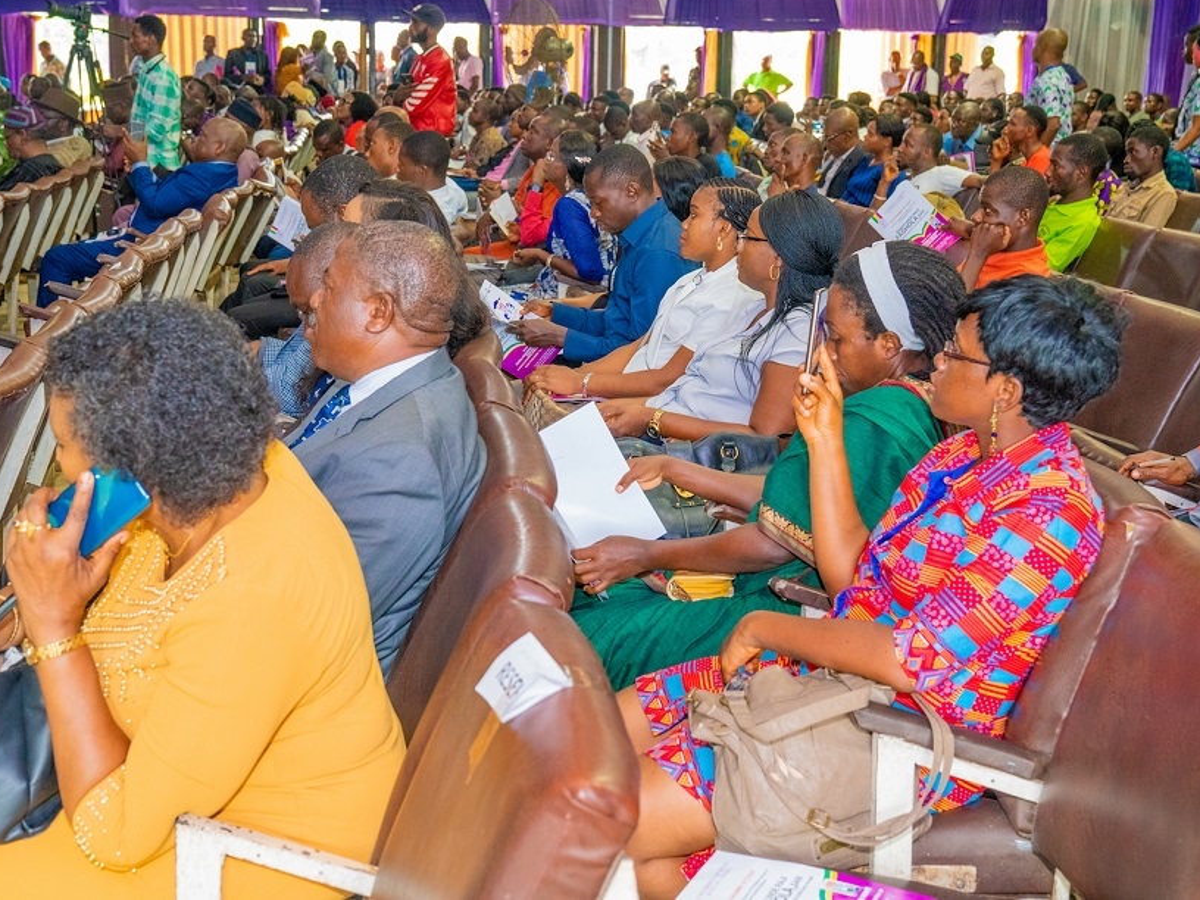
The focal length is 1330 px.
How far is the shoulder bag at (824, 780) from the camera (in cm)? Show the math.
Endpoints: (691, 736), (954, 738)
Real span ~ 34.8 cm
Span in the image = sqrt((954 - 691)**2 + (738 - 736)**2) = 263 px
Depth = focal length * real span / span in the image = 1330 * 34.8 / 263 = 176.0 cm
